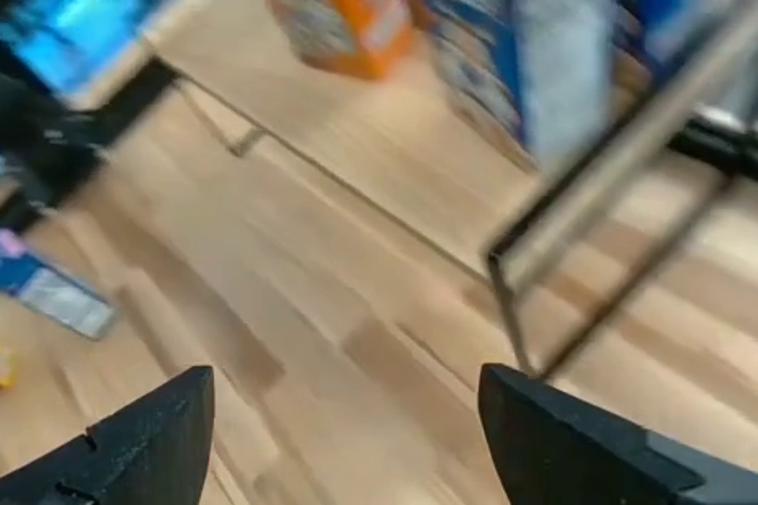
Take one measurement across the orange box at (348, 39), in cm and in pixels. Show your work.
Real size: about 7.9 cm
Opposite edges: (289, 39), (410, 39)
Apparent size = 410 - 289 = 121 px
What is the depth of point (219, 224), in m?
0.557
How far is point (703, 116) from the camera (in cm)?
37.3
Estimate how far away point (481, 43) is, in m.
0.220
